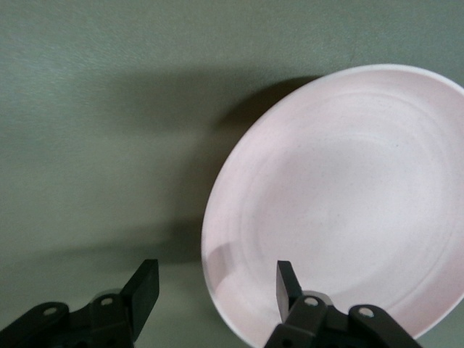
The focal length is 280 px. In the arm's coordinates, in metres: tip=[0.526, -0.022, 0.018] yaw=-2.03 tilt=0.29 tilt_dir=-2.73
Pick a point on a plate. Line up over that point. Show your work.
Plate: pixel (342, 185)
Spot straight below the gripper: (216, 283)
Gap right in the picture ≈ 0.086 m
Gap up in the picture ≈ 0.050 m
Picture right, in the arm's axes = (cos(yaw), sin(yaw)) = (cos(-2.03), sin(-2.03)) = (-0.443, -0.896)
Picture up, in the arm's axes = (-sin(yaw), cos(yaw)) = (0.896, -0.443)
Move = gap right · picture right + gap up · picture up = 0.086 · (-0.443, -0.896) + 0.050 · (0.896, -0.443) = (0.007, -0.099) m
New position = tip + move = (0.526, -0.022) + (0.007, -0.099) = (0.533, -0.121) m
Length of the move = √(0.007² + (-0.099)²) = 0.099 m
Lined up already (within 0.02 m)? 0.099 ≥ 0.02, so no
